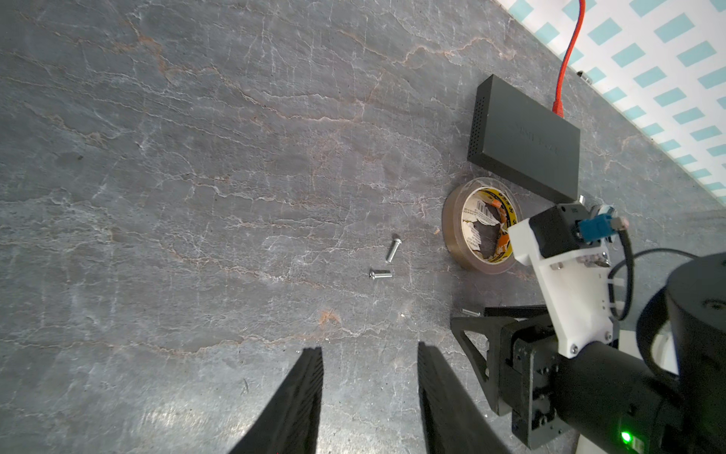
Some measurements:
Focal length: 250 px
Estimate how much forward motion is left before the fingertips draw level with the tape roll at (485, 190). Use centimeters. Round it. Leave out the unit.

21

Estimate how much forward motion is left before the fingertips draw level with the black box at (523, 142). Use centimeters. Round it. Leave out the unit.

25

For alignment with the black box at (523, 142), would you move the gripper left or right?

right

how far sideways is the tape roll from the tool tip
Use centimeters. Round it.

right by 13

